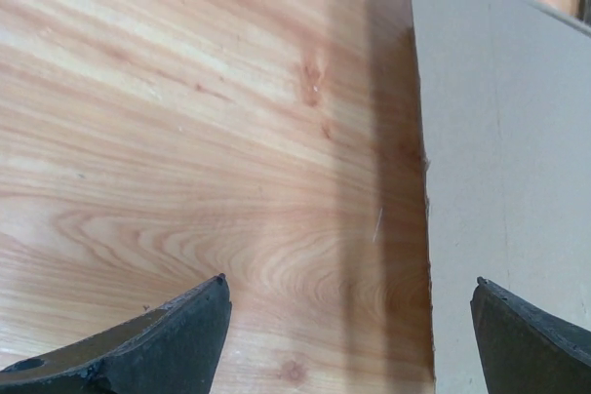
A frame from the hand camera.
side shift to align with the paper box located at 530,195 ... right: 11.0 centimetres
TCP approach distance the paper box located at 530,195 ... 10.5 centimetres
